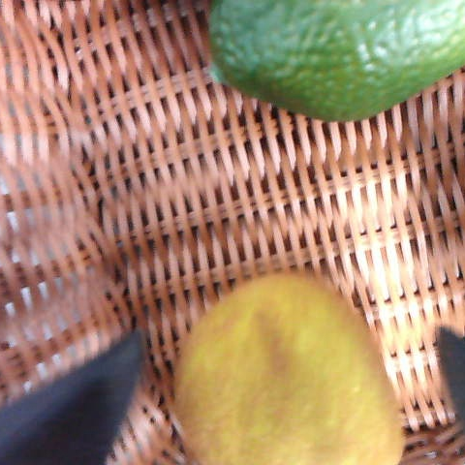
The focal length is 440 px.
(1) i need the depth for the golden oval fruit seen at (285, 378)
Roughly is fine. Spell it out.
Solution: one hundred seven millimetres
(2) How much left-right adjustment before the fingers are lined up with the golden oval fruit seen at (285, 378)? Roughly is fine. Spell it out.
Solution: left by three millimetres
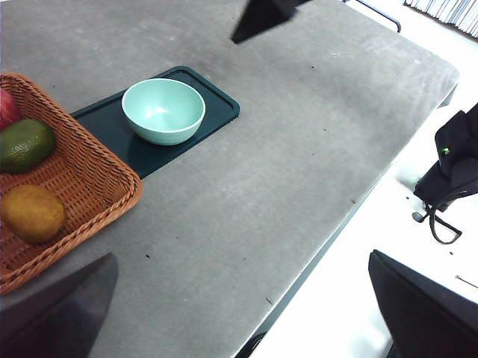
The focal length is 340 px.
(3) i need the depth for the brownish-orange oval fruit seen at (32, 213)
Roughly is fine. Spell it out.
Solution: three hundred sixty-eight millimetres
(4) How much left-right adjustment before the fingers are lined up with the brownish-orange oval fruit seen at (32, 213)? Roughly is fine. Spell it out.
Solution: left by two hundred thirty millimetres
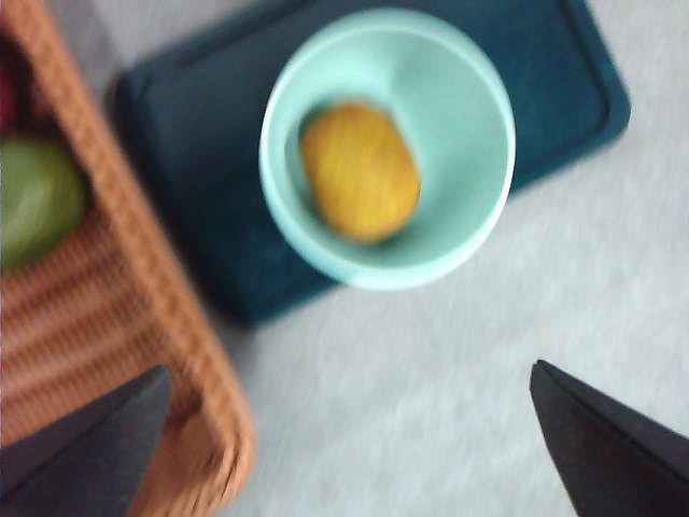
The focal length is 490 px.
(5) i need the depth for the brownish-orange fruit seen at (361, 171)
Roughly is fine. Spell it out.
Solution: two hundred forty-two millimetres
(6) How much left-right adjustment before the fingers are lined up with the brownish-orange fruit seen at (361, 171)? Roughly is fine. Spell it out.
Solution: right by three millimetres
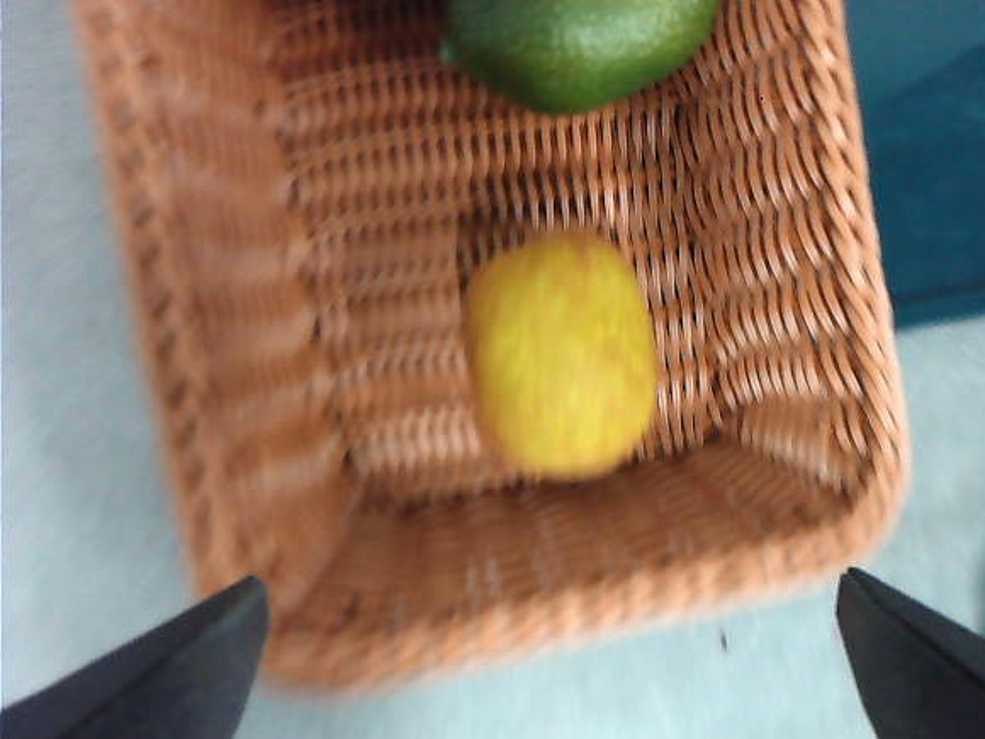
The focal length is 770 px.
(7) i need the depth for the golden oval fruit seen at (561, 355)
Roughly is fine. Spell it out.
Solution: two hundred thirteen millimetres
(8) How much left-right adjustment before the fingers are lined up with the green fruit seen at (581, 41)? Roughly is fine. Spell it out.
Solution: right by six millimetres
